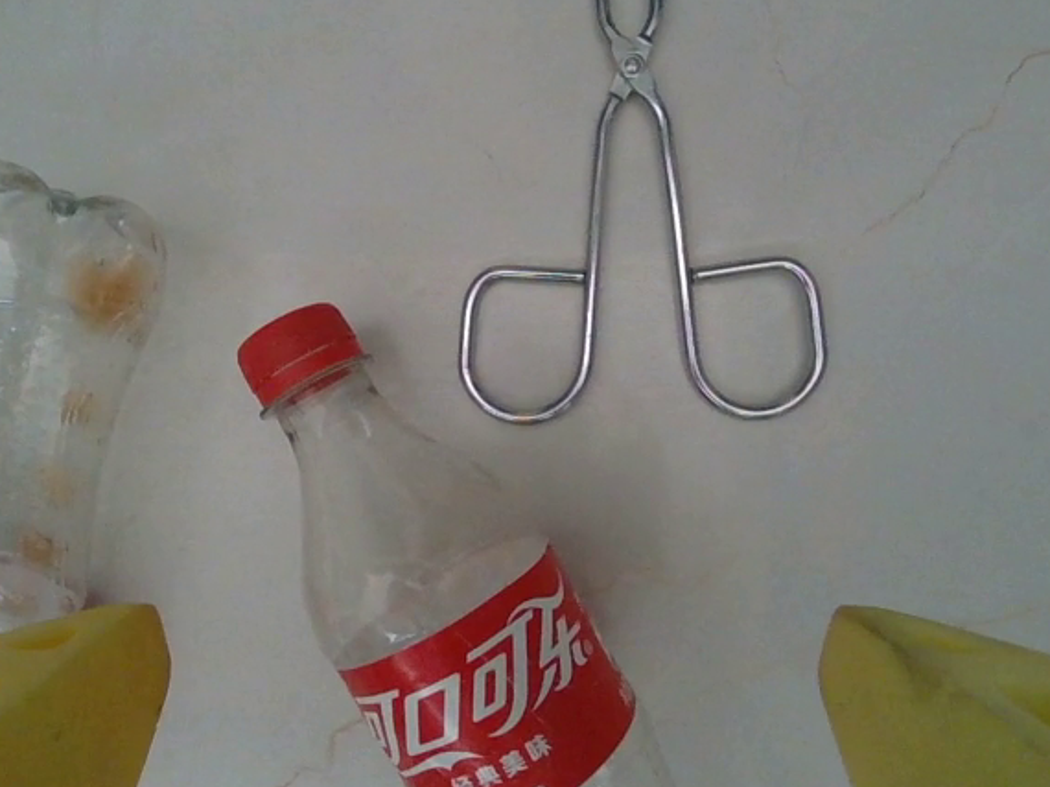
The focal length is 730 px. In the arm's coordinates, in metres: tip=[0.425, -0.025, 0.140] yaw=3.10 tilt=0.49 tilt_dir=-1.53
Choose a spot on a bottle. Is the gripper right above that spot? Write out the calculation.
Bottle: at (457, 633)
Where the gripper would land: (506, 532)
Gap right in the image: about -0.011 m
Gap up in the image: about -0.019 m
Image right, in the arm's axes = (cos(yaw), sin(yaw)) = (cos(3.10), sin(3.10)) = (-0.999, 0.042)
Image up, in the arm's axes = (-sin(yaw), cos(yaw)) = (-0.042, -0.999)
Move = gap right * image right + gap up * image up = -0.011 * (-0.999, 0.042) + (-0.019) * (-0.042, -0.999) = (0.012, 0.019) m
Goal = tip + move = (0.425, -0.025) + (0.012, 0.019) = (0.437, -0.006) m
Distance to move = sqrt(0.012^2 + 0.019^2) = 0.022 m
Lined up (within 0.02 m)? 0.022 >= 0.02, so no
